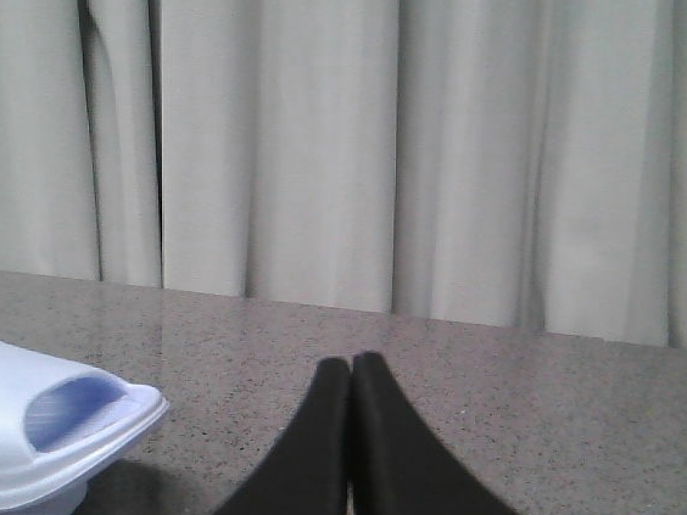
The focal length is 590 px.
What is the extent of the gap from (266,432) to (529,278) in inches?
14.53

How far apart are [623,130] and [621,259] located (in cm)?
13.2

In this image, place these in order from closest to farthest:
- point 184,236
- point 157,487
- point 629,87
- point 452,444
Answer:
point 157,487, point 452,444, point 629,87, point 184,236

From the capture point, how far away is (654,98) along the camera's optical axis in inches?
22.74

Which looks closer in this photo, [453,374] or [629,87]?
[453,374]

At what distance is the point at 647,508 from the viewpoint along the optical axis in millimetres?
367

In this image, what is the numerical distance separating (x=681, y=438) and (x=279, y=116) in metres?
0.492

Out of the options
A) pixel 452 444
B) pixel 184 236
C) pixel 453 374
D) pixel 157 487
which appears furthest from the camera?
pixel 184 236

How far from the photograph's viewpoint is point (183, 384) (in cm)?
48.1

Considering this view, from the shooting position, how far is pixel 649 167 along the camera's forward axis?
594mm

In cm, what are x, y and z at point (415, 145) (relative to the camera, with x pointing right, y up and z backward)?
(7.9, 12.2, -64.6)

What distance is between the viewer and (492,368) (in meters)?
0.549

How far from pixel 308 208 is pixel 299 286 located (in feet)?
0.303

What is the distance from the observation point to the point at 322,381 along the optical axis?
0.335 feet

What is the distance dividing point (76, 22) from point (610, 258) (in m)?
0.631

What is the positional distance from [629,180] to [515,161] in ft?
0.368

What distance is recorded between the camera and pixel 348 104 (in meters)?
0.618

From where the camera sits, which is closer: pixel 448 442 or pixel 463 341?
pixel 448 442

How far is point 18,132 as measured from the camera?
68.9 cm

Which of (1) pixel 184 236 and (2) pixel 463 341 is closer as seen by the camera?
(2) pixel 463 341

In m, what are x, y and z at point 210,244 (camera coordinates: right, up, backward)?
(-0.152, 0.015, -0.681)

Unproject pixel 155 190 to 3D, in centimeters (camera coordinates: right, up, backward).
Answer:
(-21.4, 7.7, -68.3)

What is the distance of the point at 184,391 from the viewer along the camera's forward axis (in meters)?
0.470
